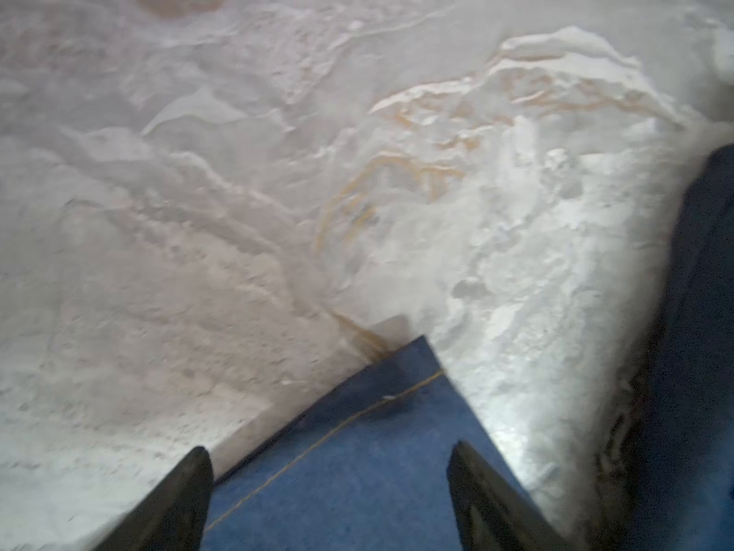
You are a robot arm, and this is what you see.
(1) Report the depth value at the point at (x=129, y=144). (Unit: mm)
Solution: Around 101 mm.
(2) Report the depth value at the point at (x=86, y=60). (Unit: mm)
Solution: Around 98 mm.
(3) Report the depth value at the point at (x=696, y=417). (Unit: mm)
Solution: Around 125 mm.
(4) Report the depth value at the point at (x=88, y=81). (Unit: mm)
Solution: Around 98 mm.
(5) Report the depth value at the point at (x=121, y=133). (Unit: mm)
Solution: Around 100 mm.
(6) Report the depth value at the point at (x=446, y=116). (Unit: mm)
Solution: Around 122 mm.
